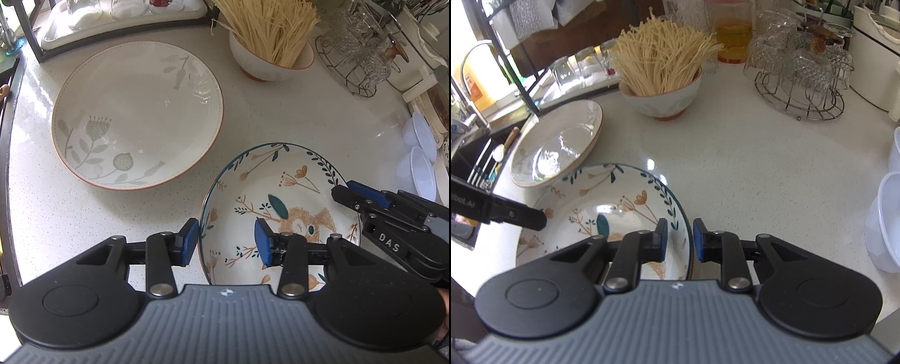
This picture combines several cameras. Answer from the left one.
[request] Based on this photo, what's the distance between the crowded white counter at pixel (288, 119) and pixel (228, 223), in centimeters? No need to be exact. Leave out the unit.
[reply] 17
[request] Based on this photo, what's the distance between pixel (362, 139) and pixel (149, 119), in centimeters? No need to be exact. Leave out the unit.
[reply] 33
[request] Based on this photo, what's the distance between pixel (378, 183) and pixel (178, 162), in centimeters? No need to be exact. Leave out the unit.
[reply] 32
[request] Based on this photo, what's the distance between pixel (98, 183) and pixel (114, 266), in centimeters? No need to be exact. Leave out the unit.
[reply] 13
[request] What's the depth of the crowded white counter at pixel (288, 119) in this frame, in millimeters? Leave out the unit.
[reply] 285
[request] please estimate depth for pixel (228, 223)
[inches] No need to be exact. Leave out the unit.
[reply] 8
